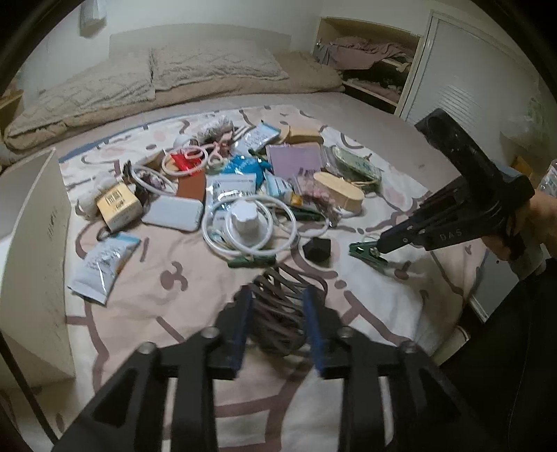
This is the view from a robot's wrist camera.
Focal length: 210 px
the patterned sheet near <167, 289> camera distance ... 0.19 m.
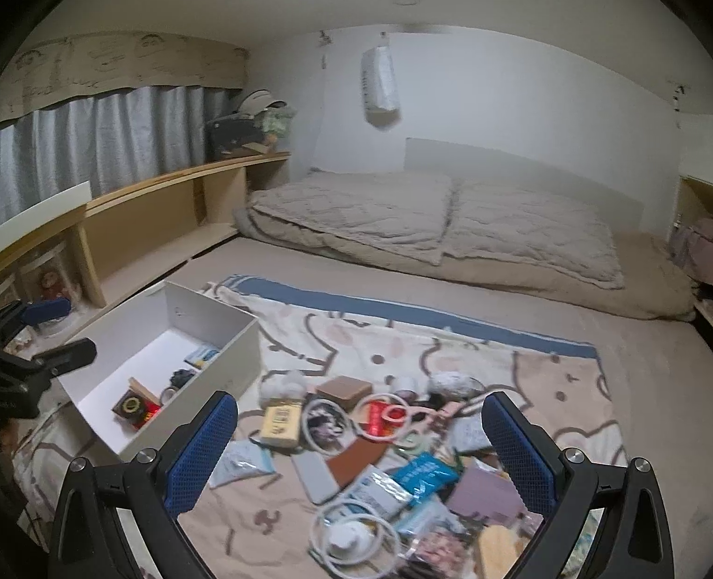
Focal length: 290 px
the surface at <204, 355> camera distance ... 0.45 m.
